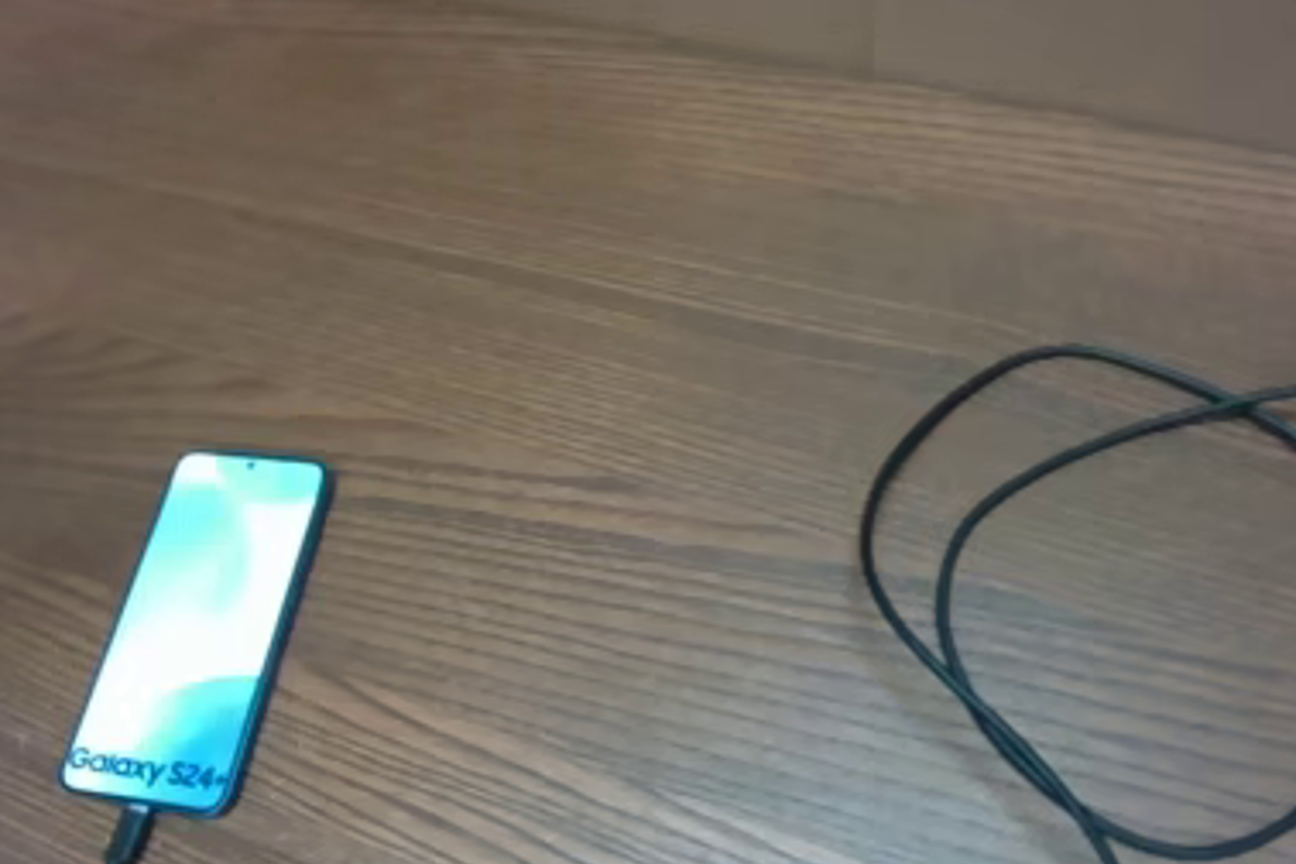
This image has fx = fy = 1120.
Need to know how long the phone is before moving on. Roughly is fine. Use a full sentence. Lengthwise, the phone comes in at around 154 millimeters.
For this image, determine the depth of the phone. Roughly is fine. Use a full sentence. Measured from the camera, the phone is 473 millimeters away.
